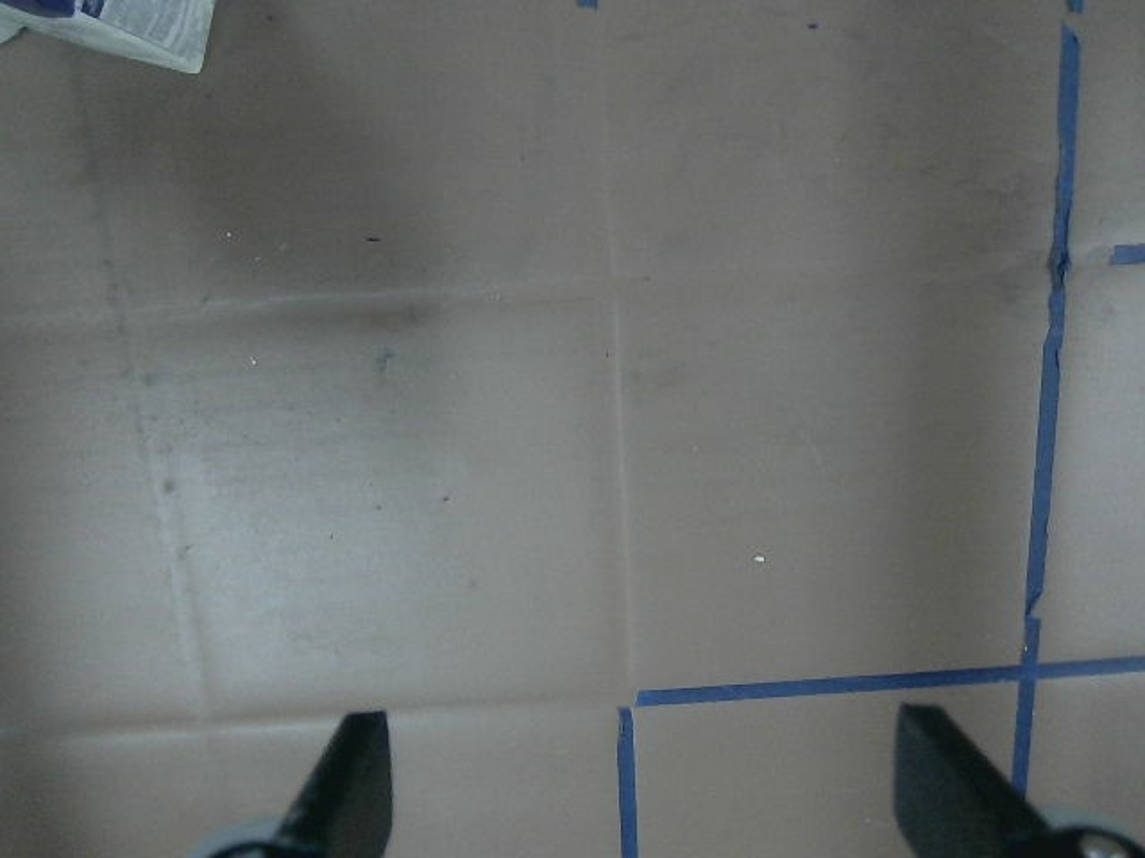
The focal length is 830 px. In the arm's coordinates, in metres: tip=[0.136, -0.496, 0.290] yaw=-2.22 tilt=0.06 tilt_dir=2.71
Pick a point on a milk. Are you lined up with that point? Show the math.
Milk: pixel (126, 27)
Going straight down, the gripper lands at: (592, 444)
Gap right in the image ≈ -0.189 m
Gap up in the image ≈ 0.193 m
Image right, in the arm's axes = (cos(yaw), sin(yaw)) = (cos(-2.22), sin(-2.22)) = (-0.605, -0.797)
Image up, in the arm's axes = (-sin(yaw), cos(yaw)) = (0.797, -0.605)
Move = gap right × image right + gap up × image up = -0.189 × (-0.605, -0.797) + 0.193 × (0.797, -0.605) = (0.268, 0.034) m
Goal = tip + move = (0.136, -0.496) + (0.268, 0.034) = (0.404, -0.462) m
Length of the move = √(0.268² + 0.034²) = 0.270 m
Lined up (within 0.02 m)? 0.270 ≥ 0.02, so no
